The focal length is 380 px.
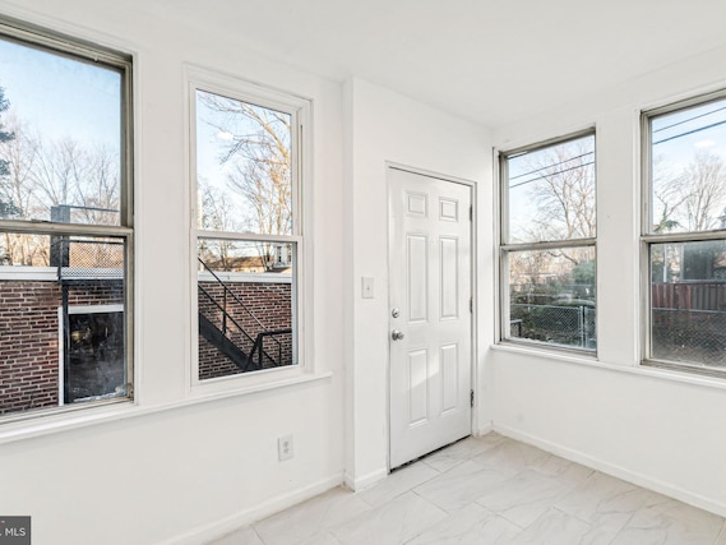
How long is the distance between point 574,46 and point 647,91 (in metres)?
0.69

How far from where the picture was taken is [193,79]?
188cm

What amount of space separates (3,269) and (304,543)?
1785 mm

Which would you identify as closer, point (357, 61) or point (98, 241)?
point (98, 241)

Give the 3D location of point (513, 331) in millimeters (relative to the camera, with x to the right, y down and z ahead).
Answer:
(1239, 486, 3189)

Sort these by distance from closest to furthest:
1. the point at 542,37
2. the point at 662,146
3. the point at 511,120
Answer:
the point at 542,37, the point at 662,146, the point at 511,120

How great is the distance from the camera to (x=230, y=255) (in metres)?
2.02

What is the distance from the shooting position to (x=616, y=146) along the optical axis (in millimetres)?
2507

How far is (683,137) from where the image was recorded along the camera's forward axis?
235cm

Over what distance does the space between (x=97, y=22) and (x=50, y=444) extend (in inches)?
69.5

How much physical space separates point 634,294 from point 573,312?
1.39ft

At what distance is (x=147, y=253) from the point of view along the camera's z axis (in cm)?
172

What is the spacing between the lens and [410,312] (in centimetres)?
265

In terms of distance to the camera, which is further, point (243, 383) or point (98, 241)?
point (243, 383)

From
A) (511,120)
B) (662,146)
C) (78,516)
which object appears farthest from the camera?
(511,120)

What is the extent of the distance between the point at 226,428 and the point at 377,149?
1821 millimetres

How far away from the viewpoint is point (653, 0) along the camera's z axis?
1.73 metres

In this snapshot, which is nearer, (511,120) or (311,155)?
(311,155)

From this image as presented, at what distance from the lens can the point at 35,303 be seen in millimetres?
1521

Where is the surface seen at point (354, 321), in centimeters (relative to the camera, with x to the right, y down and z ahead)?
(-6, 30, 233)

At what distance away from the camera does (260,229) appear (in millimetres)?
2115

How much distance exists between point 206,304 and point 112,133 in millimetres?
899

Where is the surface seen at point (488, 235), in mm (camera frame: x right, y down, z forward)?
(1017, -302, 3149)
